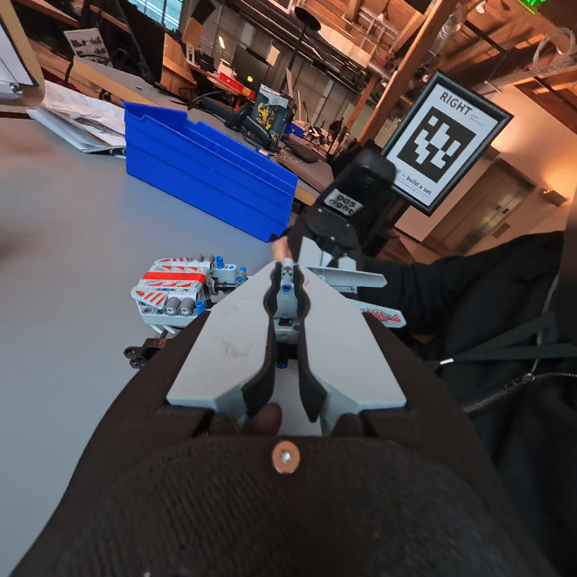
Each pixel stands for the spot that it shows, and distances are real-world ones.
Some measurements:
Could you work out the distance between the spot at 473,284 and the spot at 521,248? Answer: Roughly 0.077 meters.
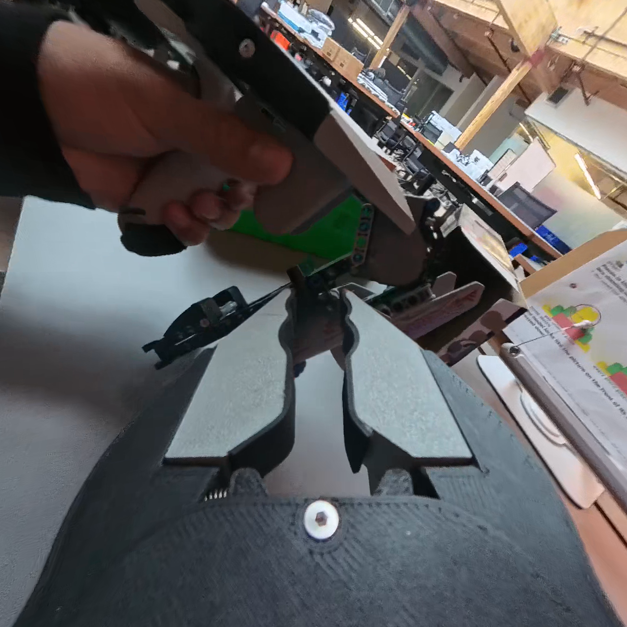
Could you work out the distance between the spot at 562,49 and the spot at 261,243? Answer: Roughly 7.560 meters.
